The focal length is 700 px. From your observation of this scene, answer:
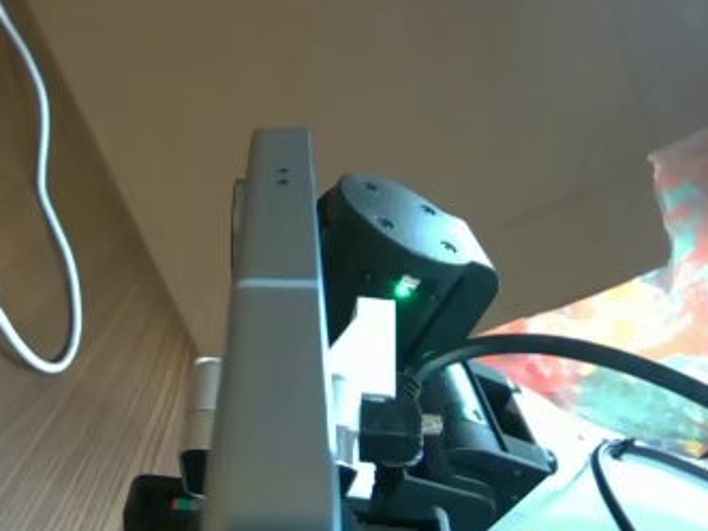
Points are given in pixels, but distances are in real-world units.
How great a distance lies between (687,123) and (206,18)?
0.616 meters

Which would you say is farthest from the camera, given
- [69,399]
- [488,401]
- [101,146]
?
[101,146]

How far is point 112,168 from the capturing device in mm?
875

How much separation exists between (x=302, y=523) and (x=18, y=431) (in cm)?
49.1

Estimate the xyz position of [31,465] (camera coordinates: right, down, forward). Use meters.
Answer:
(-0.235, 0.146, 0.475)

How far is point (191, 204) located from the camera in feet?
2.953

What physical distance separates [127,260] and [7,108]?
231 millimetres

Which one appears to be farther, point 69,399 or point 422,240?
point 69,399

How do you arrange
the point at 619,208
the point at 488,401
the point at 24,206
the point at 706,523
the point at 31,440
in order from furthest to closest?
the point at 619,208 → the point at 24,206 → the point at 31,440 → the point at 706,523 → the point at 488,401

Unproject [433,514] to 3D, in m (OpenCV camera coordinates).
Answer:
(0.024, 0.079, 0.219)

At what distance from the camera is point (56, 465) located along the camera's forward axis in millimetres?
510

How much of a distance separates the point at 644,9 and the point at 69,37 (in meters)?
0.689

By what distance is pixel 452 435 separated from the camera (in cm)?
28.5

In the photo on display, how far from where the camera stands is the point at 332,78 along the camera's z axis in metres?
0.861

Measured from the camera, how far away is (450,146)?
905mm

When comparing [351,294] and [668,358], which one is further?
[668,358]

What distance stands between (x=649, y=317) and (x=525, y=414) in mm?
2538

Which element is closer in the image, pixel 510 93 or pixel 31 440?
pixel 31 440

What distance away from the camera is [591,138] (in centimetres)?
92.4

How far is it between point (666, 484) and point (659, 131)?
2.225 ft

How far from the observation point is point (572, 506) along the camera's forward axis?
1.099ft

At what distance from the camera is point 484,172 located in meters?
0.922

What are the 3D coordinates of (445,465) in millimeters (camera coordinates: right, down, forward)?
(36, 79, 278)
